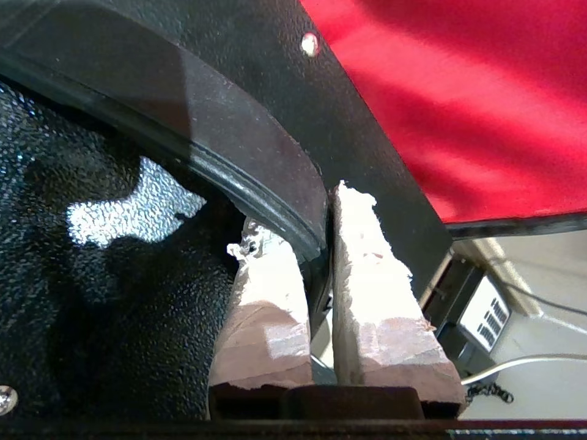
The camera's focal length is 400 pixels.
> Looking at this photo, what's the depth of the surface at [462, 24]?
Approx. 19.5 cm
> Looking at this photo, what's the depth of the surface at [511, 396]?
Approx. 68.4 cm
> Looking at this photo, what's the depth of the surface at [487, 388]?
Approx. 69.9 cm
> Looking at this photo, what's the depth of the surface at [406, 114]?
Approx. 24.7 cm
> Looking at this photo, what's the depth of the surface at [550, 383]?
Approx. 65.4 cm
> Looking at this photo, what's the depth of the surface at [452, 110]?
Approx. 23.2 cm
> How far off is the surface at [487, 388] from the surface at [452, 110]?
Approx. 63.6 cm
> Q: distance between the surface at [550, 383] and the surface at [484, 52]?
Approx. 65.5 cm
